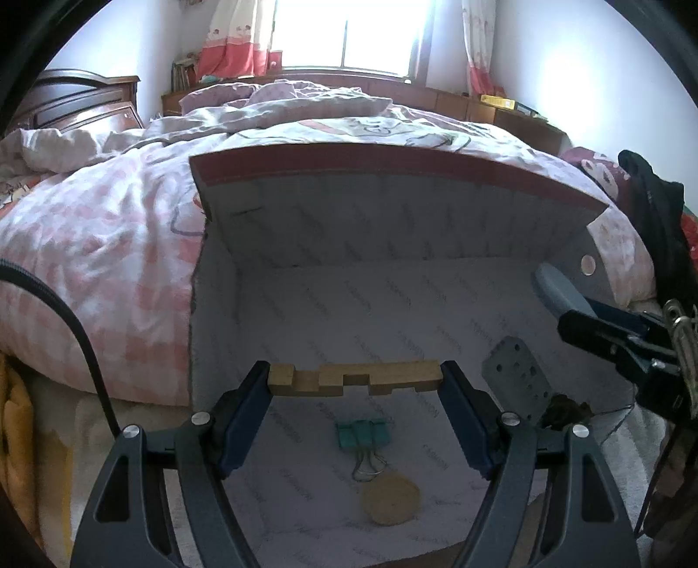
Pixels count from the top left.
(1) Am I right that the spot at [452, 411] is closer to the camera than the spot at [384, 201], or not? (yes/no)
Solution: yes
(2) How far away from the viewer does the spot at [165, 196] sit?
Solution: 17.3 cm
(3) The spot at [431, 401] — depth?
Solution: 14.2 cm
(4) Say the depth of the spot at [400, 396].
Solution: 14.1 cm
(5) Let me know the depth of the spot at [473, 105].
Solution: 172.6 cm
